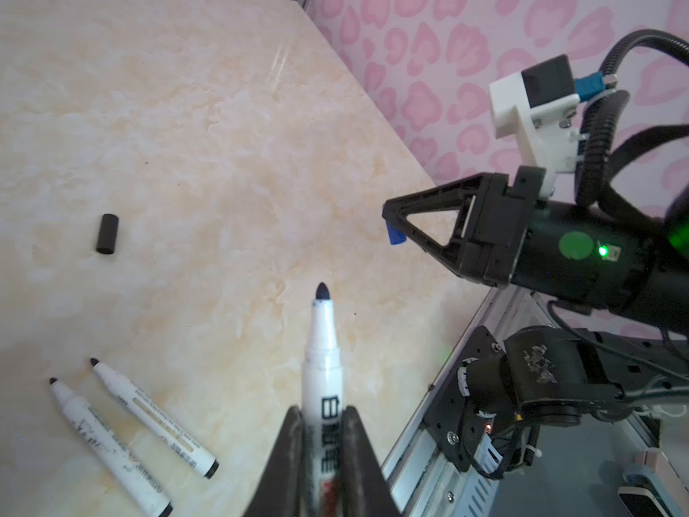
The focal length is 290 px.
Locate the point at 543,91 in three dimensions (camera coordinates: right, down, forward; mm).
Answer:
(129, -103, 201)

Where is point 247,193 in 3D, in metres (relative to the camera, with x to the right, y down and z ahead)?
(-0.124, -0.077, 0.358)

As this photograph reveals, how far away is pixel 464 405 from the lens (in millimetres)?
386

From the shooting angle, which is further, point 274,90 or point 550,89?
point 274,90

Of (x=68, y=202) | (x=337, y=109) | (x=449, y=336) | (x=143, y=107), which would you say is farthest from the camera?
(x=337, y=109)

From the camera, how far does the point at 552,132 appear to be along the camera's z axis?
8.06 inches

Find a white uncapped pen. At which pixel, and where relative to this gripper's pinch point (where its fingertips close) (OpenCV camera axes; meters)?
(321, 353), offset (0.002, -0.026, -0.014)

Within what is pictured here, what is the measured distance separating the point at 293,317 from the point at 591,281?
0.25m

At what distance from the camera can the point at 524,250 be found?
0.19 meters

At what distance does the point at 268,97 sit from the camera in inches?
17.93

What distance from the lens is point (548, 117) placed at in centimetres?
20.2

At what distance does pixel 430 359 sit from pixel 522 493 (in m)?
0.18

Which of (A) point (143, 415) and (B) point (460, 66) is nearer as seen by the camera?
(A) point (143, 415)

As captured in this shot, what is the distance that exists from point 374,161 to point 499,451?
1.458 ft

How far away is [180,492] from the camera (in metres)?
0.21

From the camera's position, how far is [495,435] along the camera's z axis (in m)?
0.39

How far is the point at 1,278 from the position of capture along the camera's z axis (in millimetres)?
204

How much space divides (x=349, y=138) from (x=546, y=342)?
0.40 meters
